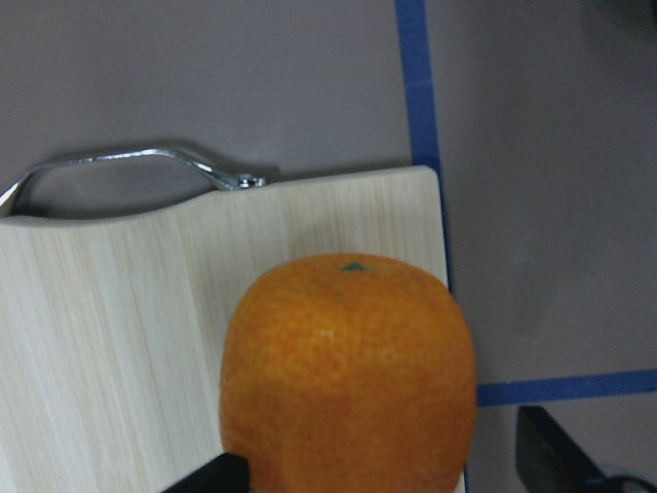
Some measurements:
the orange at (349, 371) depth value (cm): 12
the spot at (336, 72) depth value (cm): 16
the spot at (65, 103) depth value (cm): 17
